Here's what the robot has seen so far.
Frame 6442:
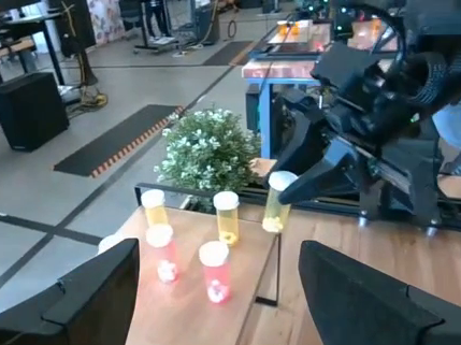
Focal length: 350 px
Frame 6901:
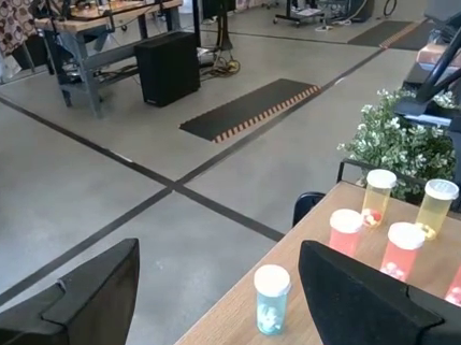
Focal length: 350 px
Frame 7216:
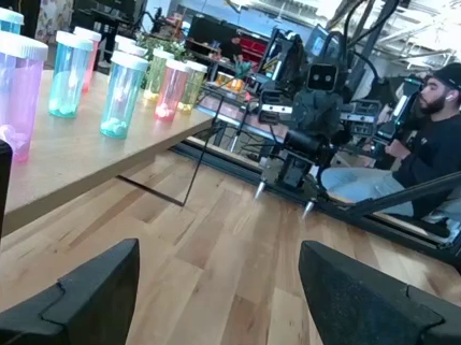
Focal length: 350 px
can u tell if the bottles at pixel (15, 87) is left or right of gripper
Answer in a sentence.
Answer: To grasp the bottles at pixel (15, 87), the jaws have to slide left.
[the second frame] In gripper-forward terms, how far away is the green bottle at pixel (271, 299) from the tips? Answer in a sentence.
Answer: The green bottle at pixel (271, 299) lies ahead of the gripper tips, along the gripper axis, by 13.0 cm.
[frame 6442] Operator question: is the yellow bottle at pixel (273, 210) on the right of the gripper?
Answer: yep
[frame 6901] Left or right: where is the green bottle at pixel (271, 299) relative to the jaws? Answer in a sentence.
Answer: Compared with the jaws, the green bottle at pixel (271, 299) is off to the right.
